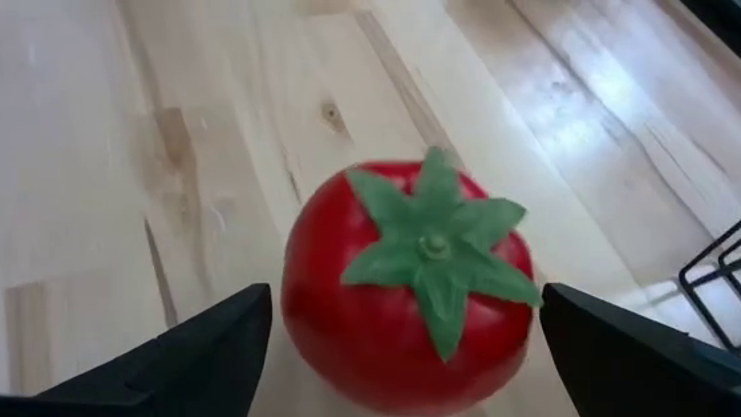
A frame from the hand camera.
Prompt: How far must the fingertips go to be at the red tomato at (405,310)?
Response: 19 mm

